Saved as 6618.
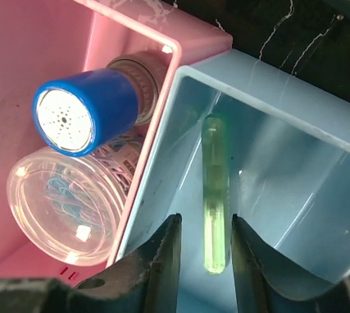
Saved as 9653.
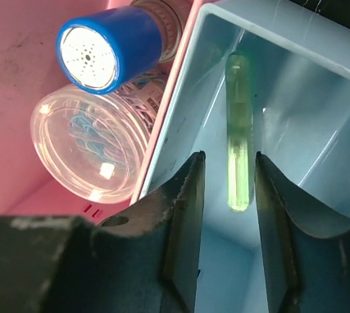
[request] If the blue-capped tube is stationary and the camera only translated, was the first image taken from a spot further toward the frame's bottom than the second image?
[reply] no
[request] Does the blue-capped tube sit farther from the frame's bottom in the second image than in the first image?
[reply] yes
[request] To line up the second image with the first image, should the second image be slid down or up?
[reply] down
